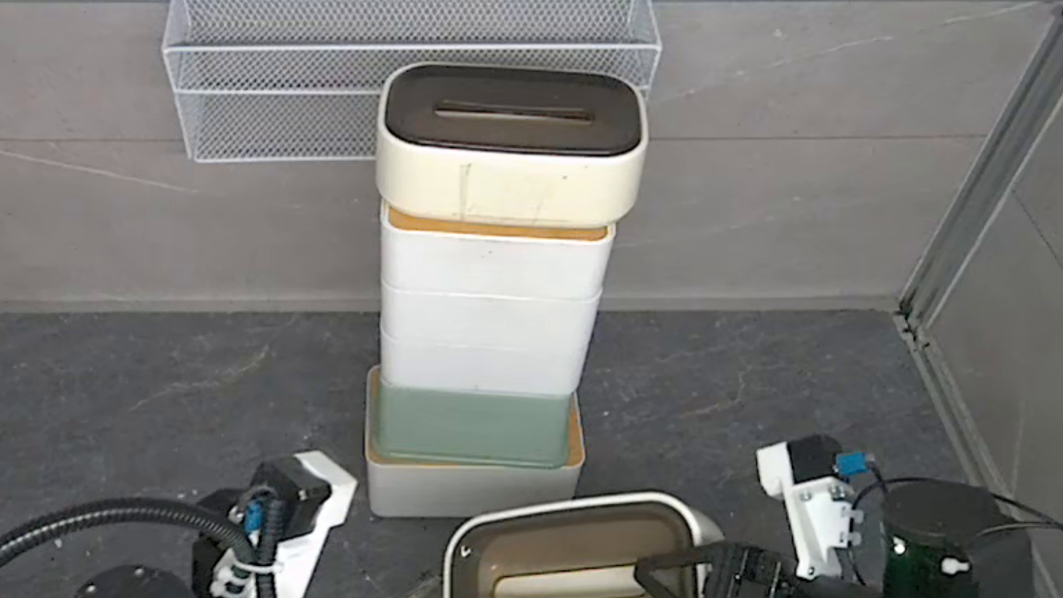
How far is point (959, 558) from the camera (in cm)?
50.9
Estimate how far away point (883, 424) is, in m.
1.123
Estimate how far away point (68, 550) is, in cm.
102.2
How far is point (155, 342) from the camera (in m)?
1.201
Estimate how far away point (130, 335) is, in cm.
120.5
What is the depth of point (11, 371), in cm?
117.3
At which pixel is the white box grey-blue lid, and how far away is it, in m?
(475, 339), 0.865 m
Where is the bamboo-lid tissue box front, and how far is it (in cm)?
(475, 339), 86.5 cm
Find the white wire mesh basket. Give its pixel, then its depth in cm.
(247, 79), 90.4 cm
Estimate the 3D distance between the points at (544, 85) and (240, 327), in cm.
55.9
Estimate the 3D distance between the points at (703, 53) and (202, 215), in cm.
57.1
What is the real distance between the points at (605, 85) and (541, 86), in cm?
4.8
